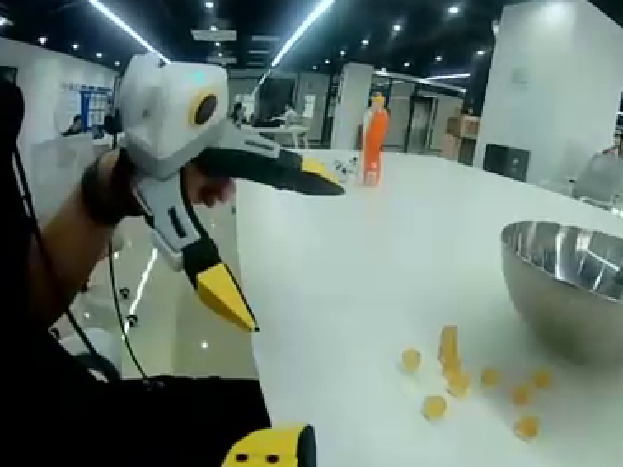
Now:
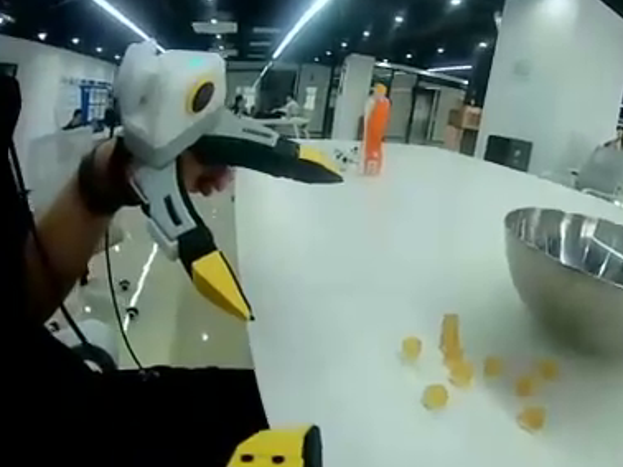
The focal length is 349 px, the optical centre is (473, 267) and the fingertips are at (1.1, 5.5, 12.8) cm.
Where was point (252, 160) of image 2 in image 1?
[255, 172]
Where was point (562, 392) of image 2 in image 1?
[555, 401]
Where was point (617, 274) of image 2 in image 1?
[611, 287]
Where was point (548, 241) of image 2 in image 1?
[543, 255]
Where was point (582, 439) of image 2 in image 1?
[576, 447]
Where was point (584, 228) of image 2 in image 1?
[579, 241]
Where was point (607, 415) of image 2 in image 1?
[598, 424]
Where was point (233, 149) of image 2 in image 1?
[236, 161]
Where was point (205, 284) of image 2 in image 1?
[209, 295]
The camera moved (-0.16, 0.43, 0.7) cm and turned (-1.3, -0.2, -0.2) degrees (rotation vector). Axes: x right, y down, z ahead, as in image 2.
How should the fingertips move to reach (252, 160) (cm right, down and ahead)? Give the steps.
Match in image 1: (255, 172)
Lens distortion: too large to triangulate
Depth by eye ≈ 23.1 cm
Right of the camera ≈ -17.8 cm
Down from the camera ≈ -8.6 cm
Offset = (right, down, depth) - fingertips = (-17.8, -8.6, 23.1) - (1.1, 5.5, 12.8) = (-18.9, -14.1, 10.3) cm
Between the fingers? no
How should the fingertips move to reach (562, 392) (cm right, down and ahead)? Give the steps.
Match in image 1: (555, 401)
Lens distortion: small
Corrected for the turn = (555, 401) rotated by (1.3, 0.2, 0.2) degrees = (555, 392)
Parallax in x = 555 - 562 = -7 px, too small to triangulate
Depth by eye ≈ 23.1 cm
Right of the camera ≈ 6.3 cm
Down from the camera ≈ 8.9 cm
Offset = (right, down, depth) - fingertips = (6.3, 8.9, 23.1) - (1.1, 5.5, 12.8) = (5.2, 3.4, 10.3) cm
Between the fingers? no
